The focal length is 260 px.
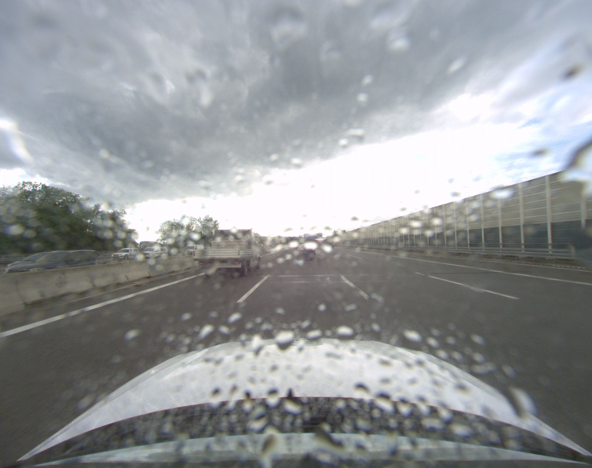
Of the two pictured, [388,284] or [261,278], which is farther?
[261,278]

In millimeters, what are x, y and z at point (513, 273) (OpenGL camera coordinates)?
(9601, -1716, -11202)

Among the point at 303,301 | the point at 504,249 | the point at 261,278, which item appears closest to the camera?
the point at 303,301

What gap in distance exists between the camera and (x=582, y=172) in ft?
47.3

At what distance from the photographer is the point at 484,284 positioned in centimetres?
853

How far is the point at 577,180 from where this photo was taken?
1477 cm

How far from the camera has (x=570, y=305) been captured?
225 inches

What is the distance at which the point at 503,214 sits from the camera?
66.5ft

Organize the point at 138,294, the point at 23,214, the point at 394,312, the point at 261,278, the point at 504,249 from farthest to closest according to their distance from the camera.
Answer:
the point at 23,214 → the point at 504,249 → the point at 261,278 → the point at 138,294 → the point at 394,312

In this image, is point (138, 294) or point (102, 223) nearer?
point (138, 294)

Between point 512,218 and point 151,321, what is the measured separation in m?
24.3

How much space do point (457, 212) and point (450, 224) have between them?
6.13 feet

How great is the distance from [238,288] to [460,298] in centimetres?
662

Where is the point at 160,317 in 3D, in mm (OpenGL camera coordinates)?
(-2916, -1776, -5478)

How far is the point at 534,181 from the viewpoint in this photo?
17.5 m

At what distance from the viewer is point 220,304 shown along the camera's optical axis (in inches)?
259

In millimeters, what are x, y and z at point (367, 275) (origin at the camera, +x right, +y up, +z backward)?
(3249, -1879, -11546)

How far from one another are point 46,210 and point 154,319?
3132 inches

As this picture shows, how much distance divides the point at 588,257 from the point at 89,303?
2130cm

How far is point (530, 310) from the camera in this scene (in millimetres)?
5347

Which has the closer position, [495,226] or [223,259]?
[223,259]

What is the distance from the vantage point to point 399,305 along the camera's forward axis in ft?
19.7

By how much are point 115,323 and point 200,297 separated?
8.07 ft
